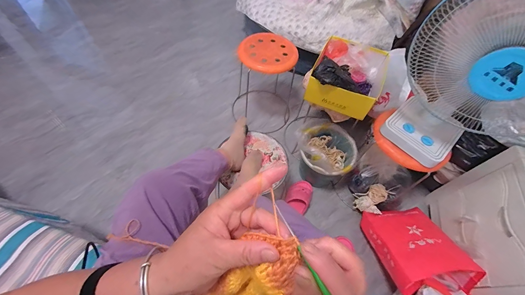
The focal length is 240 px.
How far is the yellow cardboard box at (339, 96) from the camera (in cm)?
90.9
